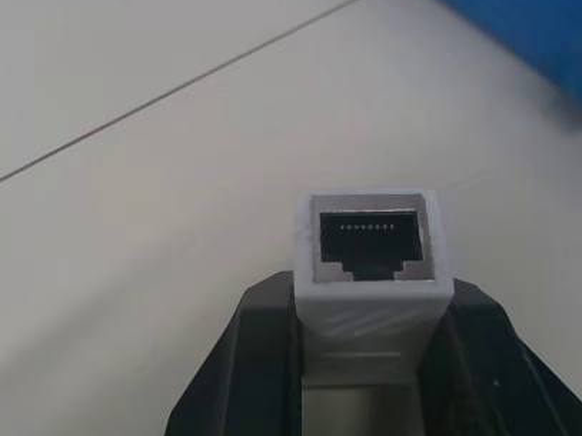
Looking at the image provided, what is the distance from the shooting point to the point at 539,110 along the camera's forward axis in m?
0.137

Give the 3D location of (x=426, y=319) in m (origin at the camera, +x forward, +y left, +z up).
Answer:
(0.076, -0.019, -0.014)

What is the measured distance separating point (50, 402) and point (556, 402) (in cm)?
8.7

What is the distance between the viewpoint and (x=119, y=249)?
12.2cm

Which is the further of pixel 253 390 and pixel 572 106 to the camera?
pixel 572 106

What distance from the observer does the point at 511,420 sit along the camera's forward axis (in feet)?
0.195

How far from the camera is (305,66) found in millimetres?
151

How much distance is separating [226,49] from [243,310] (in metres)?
0.104

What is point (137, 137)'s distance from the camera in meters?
0.142

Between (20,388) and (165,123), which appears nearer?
(20,388)

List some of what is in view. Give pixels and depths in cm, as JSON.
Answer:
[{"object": "white coupler", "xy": [372, 269], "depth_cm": 7.8}]

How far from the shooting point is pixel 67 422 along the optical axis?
0.332ft

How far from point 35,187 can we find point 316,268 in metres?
0.089

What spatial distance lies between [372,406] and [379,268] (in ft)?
0.090

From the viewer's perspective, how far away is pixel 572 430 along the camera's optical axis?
5.9 centimetres

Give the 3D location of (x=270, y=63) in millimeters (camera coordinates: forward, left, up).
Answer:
(153, 5, 42)

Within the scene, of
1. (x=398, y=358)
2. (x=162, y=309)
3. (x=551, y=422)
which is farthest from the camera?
(x=162, y=309)

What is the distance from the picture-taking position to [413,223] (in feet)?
0.260
